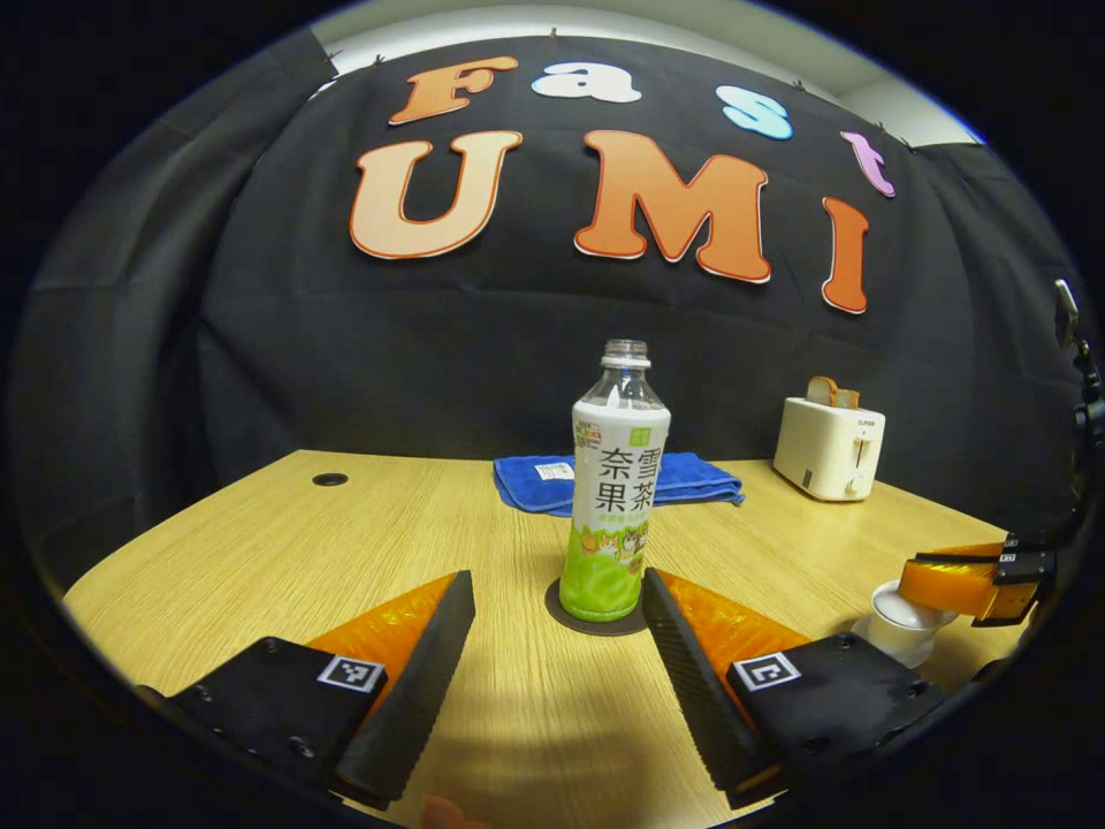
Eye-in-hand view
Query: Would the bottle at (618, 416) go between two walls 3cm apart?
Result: no
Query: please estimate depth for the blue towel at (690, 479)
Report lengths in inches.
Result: roughly 19.4in
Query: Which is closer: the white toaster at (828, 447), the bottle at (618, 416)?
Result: the bottle
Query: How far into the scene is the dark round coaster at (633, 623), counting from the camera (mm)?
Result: roughly 231mm
